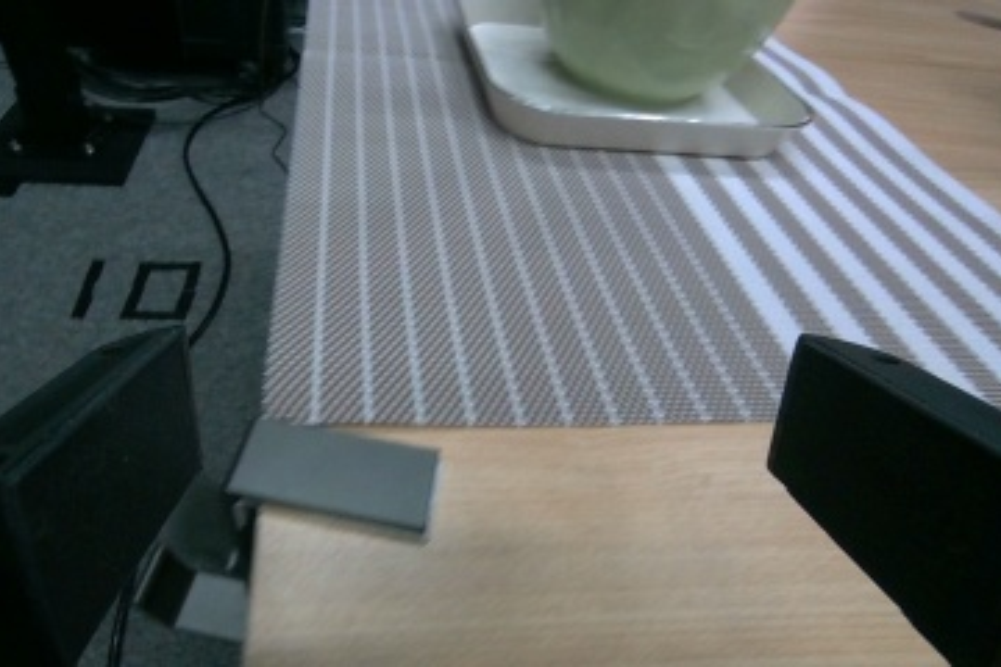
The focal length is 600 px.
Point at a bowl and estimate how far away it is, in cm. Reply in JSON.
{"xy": [660, 43], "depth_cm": 25.2}
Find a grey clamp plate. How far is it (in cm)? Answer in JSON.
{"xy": [332, 476], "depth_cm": 13.5}
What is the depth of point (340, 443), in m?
0.142
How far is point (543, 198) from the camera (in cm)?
22.9
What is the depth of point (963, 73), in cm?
39.9
